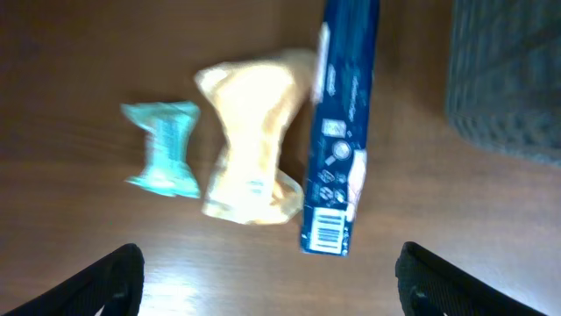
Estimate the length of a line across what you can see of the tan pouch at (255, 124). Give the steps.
Real size ≈ 20.1 cm
Endpoints: (255, 60), (255, 223)
Size in pixels = 223 - 60 = 163 px
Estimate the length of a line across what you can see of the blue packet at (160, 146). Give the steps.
Real size ≈ 11.6 cm
Endpoints: (160, 103), (160, 194)
Size in pixels = 194 - 103 = 91 px
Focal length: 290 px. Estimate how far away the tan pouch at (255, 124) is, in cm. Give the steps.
Depth = focal length · real size / size in pixels = 290 · 20.1 / 163 = 35.8 cm
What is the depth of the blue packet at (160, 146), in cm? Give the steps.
Depth = focal length · real size / size in pixels = 290 · 11.6 / 91 = 37.0 cm
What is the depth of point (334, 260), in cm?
36.8
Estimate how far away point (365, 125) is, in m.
0.291
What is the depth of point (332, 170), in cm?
29.1
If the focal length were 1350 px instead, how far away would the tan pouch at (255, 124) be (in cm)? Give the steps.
Depth = focal length · real size / size in pixels = 1350 · 20.1 / 163 = 166.5 cm
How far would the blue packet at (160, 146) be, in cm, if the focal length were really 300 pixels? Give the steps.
Depth = focal length · real size / size in pixels = 300 · 11.6 / 91 = 38.2 cm
